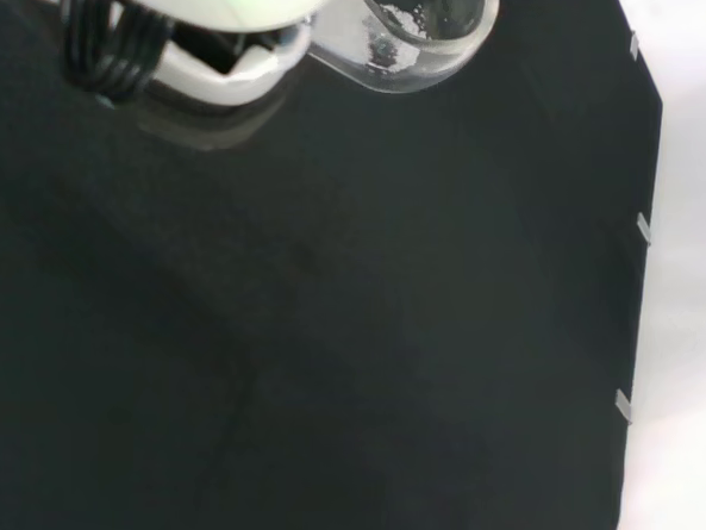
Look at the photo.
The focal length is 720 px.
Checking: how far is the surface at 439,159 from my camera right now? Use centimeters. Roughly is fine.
56
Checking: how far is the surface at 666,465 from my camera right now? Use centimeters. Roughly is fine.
73
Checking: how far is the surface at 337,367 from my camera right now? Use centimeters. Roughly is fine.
44
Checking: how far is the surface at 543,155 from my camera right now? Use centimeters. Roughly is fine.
71
